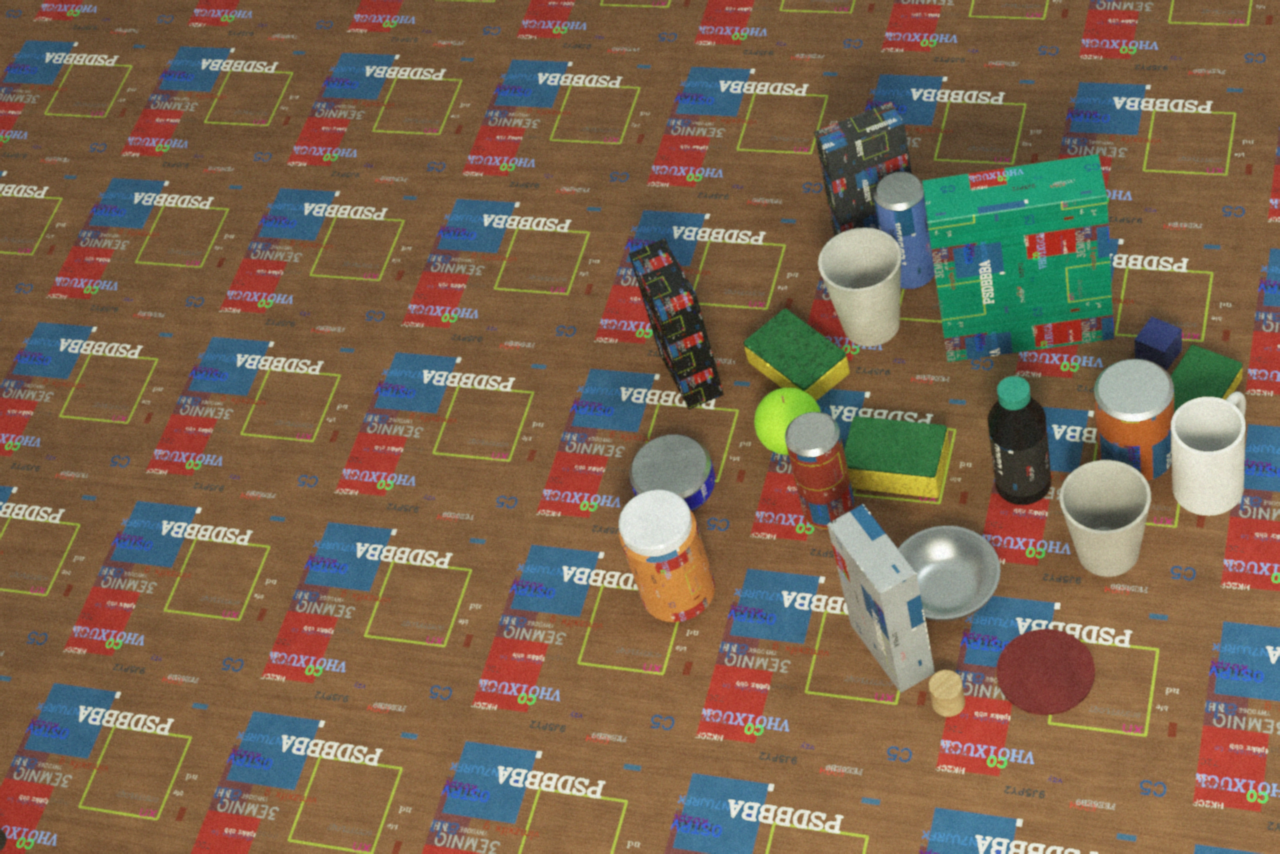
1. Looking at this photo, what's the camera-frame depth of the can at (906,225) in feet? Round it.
8 feet, roughly.
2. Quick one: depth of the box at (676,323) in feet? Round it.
I'd say 7 feet.
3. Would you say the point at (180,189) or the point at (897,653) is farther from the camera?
My answer is the point at (180,189).
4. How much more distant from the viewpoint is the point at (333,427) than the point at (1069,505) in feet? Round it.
Looks like 1 foot.
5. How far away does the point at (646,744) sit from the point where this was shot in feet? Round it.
The depth is 7 feet.
